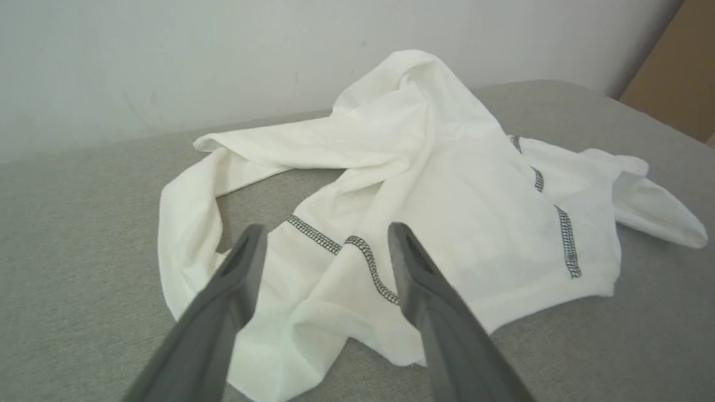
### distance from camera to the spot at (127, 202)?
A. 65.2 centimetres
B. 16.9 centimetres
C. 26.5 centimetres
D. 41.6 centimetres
C

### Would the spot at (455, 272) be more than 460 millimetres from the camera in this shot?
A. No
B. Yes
A

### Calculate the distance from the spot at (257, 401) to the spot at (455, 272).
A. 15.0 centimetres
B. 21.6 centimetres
A

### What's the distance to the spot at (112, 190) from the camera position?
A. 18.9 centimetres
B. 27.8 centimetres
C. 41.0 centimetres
B

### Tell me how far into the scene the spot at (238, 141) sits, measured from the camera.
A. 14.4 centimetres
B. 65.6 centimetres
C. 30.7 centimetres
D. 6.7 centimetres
C

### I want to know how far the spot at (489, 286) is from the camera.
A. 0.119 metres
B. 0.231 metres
B

